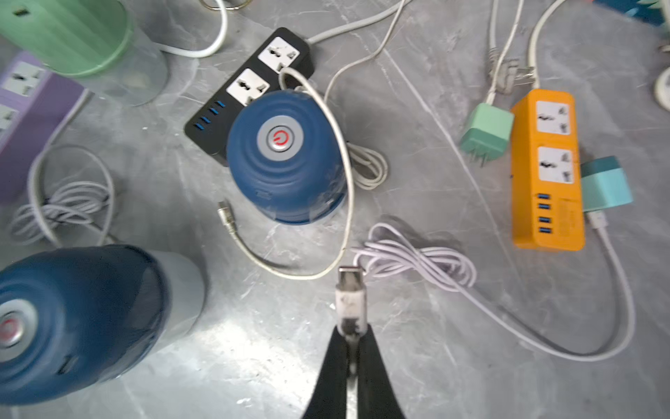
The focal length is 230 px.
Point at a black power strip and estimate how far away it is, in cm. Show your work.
Pixel: (284, 48)
Edges: (202, 149), (303, 40)
Span in pixels = sqrt((303 - 202)^2 + (149 - 40)^2) = 149 px
Actual span ≈ 16.0 cm
Distance = focal length * actual span / span in pixels = 230 * 16.0 / 149 = 24.7 cm
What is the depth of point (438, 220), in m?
0.26
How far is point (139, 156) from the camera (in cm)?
27.1
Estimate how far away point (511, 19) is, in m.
0.31
